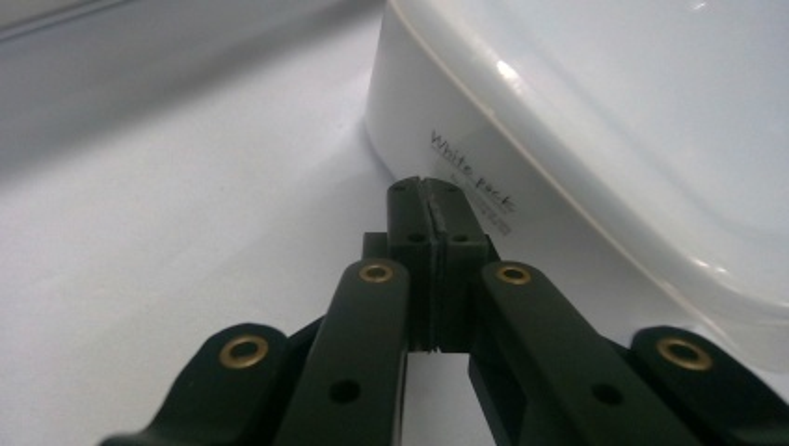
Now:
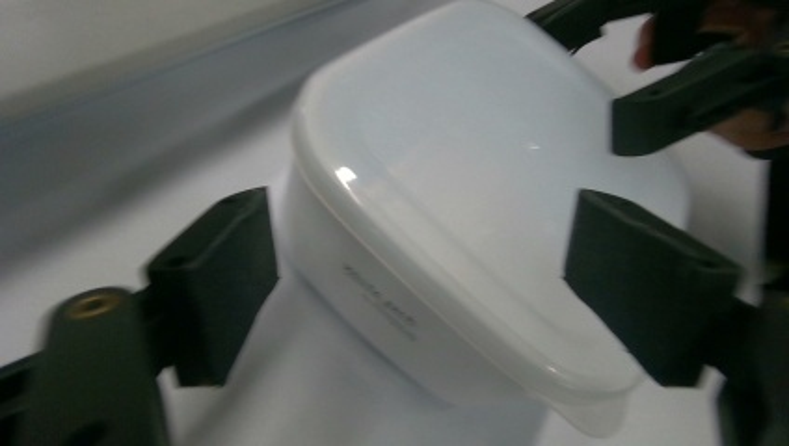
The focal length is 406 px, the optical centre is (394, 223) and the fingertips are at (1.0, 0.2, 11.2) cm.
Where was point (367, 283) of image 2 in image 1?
[457, 156]
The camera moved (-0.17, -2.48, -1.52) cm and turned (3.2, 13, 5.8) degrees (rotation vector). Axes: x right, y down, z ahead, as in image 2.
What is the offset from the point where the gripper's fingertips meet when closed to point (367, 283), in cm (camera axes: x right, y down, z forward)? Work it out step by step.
Match in image 1: (457, 156)
Lens distortion: small
Corrected for the turn = (457, 156) rotated by (-3.2, -13, -5.8) degrees = (358, 178)
Disparity in y = 178 - 283 = -105 px
Pixels from centre = 178 - 223 = -45 px
Depth = (focal length × move down - pixels from centre × move ahead) / disparity = (406 × (-2.48) - (-45) × (-1.52)) / (-105) = (-1006.88 - 68.4) / (-105) = -1075.28 / (-105) = 10.2 cm
Right of the camera = (x - centre x) × depth / focal length = (367 - 394) × 10.2 / 406 = -0.7 cm
Down from the camera = (y - centre y) × depth / focal length = (283 - 223) × 10.2 / 406 = 1.5 cm
From the fingertips = (right, down, depth) - fingertips = (-0.7, 1.5, 10.2) - (1.0, 0.2, 11.2) = (-1.7, 1.3, -1.0) cm
Between the fingers? maybe
